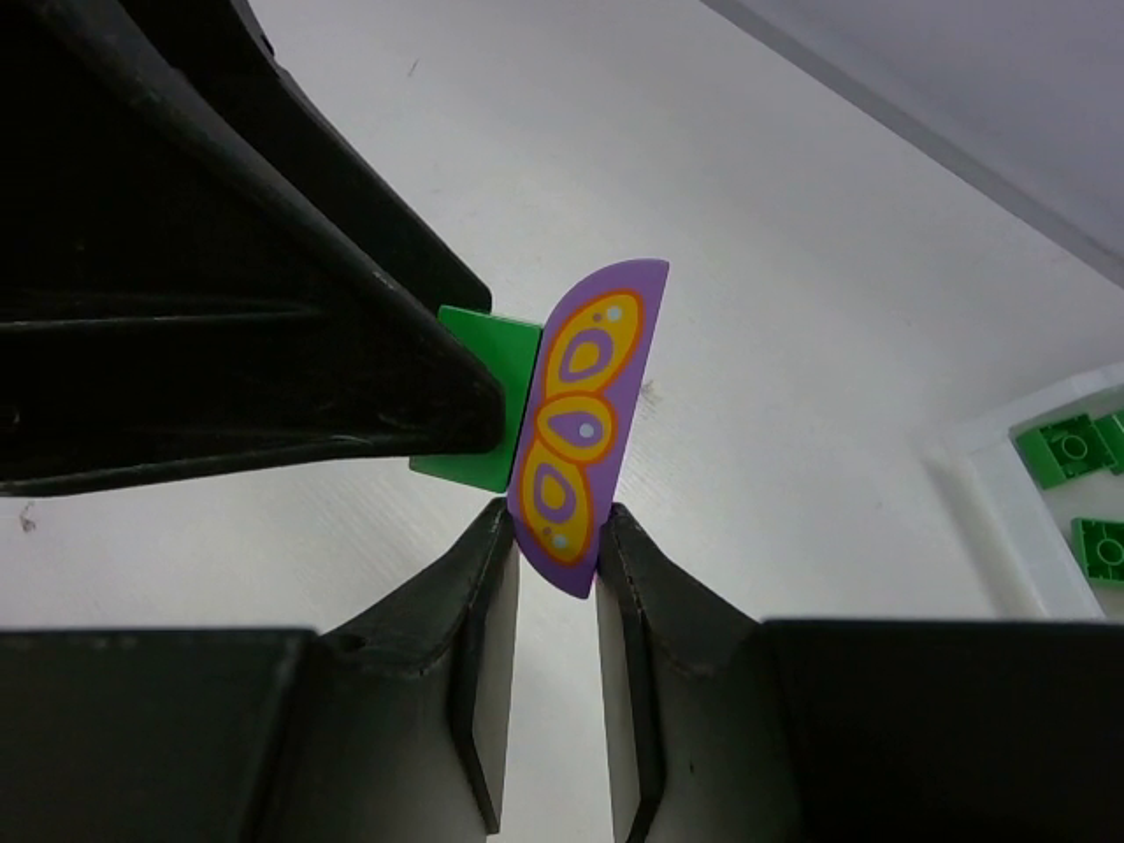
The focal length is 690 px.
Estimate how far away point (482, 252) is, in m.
0.434
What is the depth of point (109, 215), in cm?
9.0
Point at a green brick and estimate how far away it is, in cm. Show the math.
Location: (1098, 540)
Edge pixels: (1098, 520), (1098, 582)
Size in the image = 582 - 520 = 62 px
Actual size ≈ 3.0 cm
Distance = focal length · actual size / size in the image = 690 · 3.0 / 62 = 33.4 cm
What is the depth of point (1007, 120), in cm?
43.7
